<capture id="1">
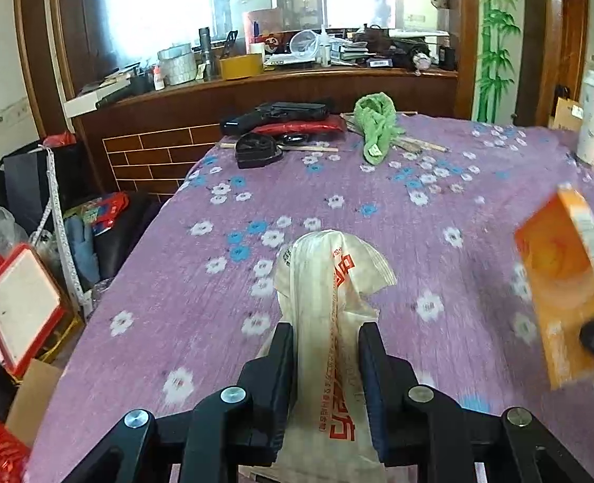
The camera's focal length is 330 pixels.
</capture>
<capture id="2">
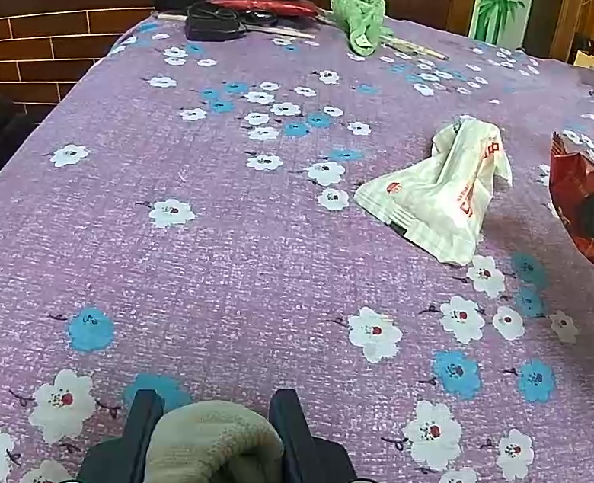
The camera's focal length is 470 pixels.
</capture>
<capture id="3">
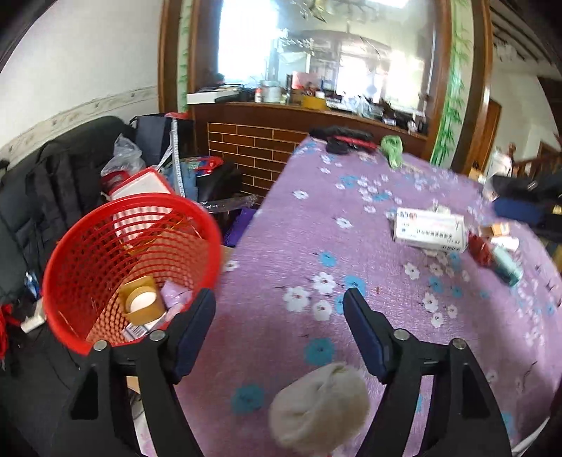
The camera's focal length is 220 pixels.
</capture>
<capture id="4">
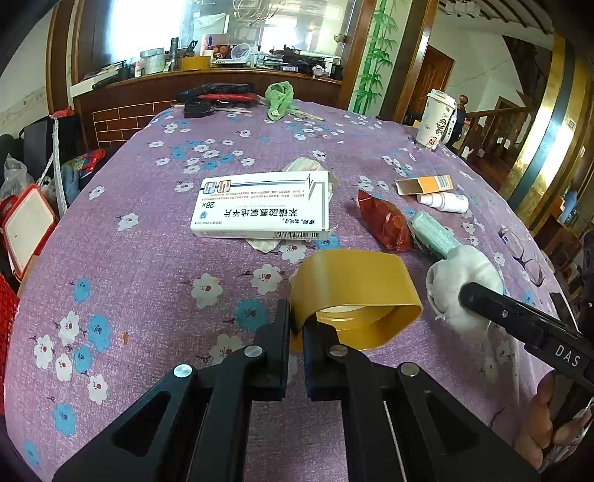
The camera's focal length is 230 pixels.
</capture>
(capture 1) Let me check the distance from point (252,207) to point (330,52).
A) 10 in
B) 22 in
B

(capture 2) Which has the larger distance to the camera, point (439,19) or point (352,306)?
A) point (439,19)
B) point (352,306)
A

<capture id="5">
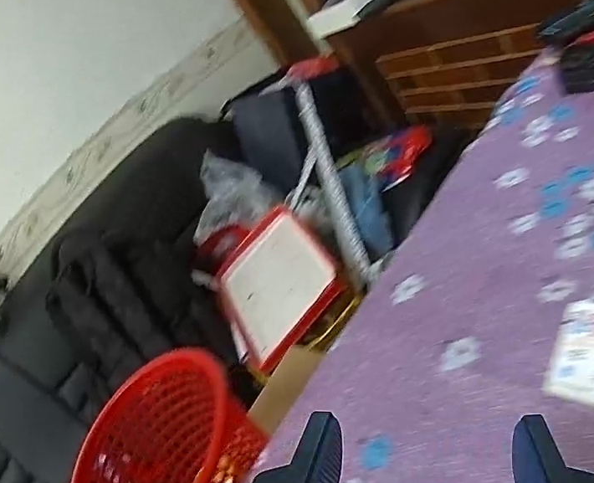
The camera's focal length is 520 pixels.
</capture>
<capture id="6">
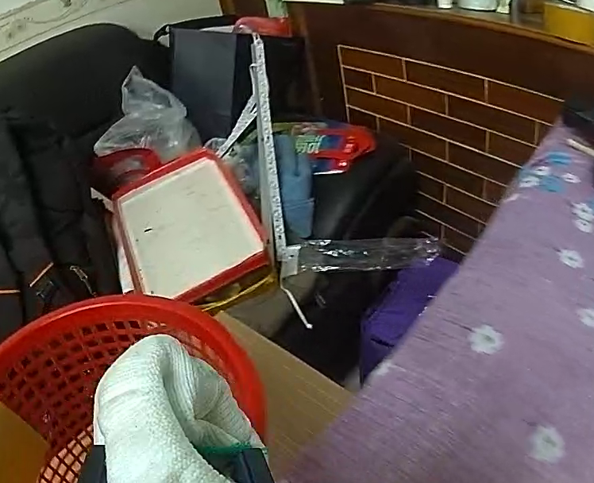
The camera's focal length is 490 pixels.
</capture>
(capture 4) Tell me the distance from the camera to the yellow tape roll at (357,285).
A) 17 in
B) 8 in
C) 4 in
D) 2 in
C

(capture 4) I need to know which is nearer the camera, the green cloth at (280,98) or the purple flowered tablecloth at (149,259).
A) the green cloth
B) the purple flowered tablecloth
B

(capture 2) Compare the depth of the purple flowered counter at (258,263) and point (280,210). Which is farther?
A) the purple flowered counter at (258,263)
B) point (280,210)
B

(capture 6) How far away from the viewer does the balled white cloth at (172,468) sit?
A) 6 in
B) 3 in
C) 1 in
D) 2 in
B

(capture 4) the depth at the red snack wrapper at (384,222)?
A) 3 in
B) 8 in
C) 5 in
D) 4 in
B

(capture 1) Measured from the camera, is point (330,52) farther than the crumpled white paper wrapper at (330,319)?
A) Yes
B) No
A

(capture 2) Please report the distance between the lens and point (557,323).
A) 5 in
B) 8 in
B

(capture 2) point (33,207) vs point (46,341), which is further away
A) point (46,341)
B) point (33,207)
B

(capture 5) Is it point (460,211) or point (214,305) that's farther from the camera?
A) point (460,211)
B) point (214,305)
B

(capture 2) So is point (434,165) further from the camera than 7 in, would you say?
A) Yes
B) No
A

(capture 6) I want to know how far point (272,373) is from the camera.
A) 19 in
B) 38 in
A

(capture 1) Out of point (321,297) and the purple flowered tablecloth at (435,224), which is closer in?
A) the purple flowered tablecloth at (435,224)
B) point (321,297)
B

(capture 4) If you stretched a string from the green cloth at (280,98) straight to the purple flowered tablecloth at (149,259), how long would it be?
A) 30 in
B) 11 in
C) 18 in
C

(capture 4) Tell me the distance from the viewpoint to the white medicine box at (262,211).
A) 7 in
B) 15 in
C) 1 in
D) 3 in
A

